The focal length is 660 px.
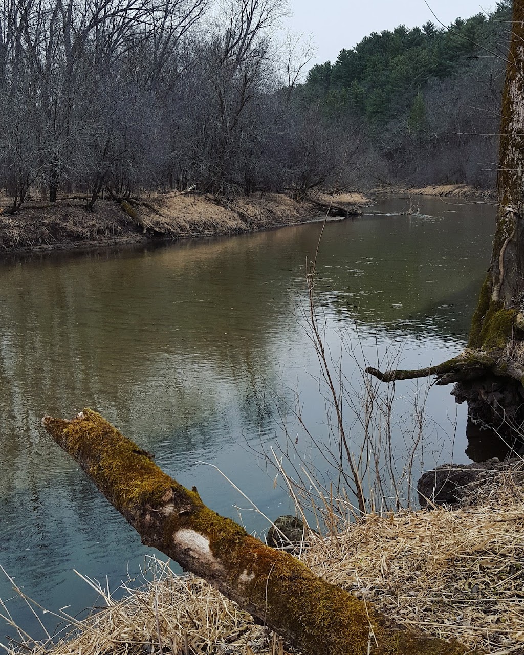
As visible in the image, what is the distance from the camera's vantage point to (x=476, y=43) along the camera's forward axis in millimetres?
4254

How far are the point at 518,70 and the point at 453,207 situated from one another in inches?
1444

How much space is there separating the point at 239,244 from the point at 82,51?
35.2 ft

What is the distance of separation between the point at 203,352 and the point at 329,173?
2959 centimetres

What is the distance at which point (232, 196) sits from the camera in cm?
3139

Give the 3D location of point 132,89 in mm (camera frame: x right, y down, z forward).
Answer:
(-5429, -10009, 27797)

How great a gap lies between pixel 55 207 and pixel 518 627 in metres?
22.9

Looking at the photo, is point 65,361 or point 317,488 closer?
point 317,488

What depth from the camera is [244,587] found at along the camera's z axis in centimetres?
203

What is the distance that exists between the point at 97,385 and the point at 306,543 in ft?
17.9

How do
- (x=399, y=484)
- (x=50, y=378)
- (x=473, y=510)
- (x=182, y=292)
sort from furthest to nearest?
1. (x=182, y=292)
2. (x=50, y=378)
3. (x=399, y=484)
4. (x=473, y=510)

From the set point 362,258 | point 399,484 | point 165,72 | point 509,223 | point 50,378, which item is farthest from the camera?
point 165,72

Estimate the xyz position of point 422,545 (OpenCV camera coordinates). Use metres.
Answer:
(0.67, 0.91, 2.75)

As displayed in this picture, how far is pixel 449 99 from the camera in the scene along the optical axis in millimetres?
70375

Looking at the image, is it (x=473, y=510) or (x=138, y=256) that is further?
(x=138, y=256)

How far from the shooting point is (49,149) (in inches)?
811

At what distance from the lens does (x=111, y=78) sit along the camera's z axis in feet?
87.8

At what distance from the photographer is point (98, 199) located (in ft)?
82.8

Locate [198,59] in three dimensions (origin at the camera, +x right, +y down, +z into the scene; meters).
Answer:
(-3.44, -14.50, 35.75)

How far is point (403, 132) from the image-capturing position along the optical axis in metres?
75.8

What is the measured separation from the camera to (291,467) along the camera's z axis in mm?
6113

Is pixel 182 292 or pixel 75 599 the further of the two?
pixel 182 292

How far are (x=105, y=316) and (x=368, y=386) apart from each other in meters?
8.52
